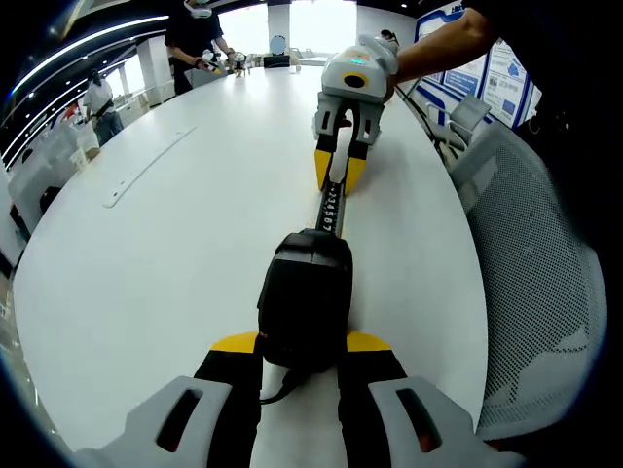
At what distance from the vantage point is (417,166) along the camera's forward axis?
0.315 metres

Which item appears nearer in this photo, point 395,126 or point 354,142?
point 354,142

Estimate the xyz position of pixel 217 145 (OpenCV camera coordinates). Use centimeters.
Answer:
(-17.2, -17.6, 34.1)

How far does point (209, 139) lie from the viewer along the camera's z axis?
0.360 metres

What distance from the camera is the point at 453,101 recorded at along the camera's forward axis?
5.833 feet

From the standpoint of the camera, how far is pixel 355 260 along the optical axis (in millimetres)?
198

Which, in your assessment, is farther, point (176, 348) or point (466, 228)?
point (466, 228)

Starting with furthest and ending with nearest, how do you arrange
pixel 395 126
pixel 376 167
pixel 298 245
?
1. pixel 395 126
2. pixel 376 167
3. pixel 298 245

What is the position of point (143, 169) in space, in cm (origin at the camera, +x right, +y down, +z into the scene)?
(-34.0, -14.2, 30.9)

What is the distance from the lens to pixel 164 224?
221 millimetres

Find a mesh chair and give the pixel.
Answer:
(531, 283)

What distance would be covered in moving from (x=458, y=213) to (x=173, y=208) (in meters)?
0.413

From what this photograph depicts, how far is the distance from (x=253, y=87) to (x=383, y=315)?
3.101ft

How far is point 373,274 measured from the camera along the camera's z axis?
0.622 feet

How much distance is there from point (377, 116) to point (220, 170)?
0.794 ft

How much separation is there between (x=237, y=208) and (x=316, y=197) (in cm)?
9.9

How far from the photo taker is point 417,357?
0.141m

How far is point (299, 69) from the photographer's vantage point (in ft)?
3.467
